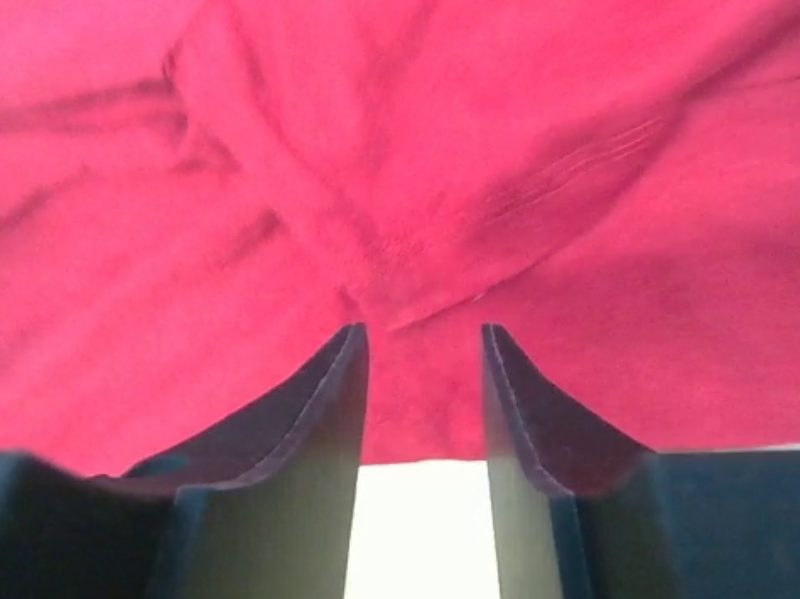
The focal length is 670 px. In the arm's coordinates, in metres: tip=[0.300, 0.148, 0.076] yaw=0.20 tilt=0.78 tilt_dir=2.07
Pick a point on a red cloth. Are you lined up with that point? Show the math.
Red cloth: pixel (637, 107)
Spot straight below the gripper: (481, 293)
Offset right in the picture ≈ 0.045 m
Offset up in the picture ≈ 0.055 m
Picture right, in the arm's axes = (cos(yaw), sin(yaw)) = (cos(0.20), sin(0.20)) = (0.980, 0.199)
Picture up, in the arm's axes = (-sin(yaw), cos(yaw)) = (-0.199, 0.980)
Move = offset right * picture right + offset up * picture up = 0.045 * (0.980, 0.199) + 0.055 * (-0.199, 0.980) = (0.033, 0.063) m
New position = tip + move = (0.300, 0.148) + (0.033, 0.063) = (0.333, 0.211) m
Length of the move = sqrt(0.033^2 + 0.063^2) = 0.071 m
Lined up (within 0.02 m)? 0.071 >= 0.02, so no
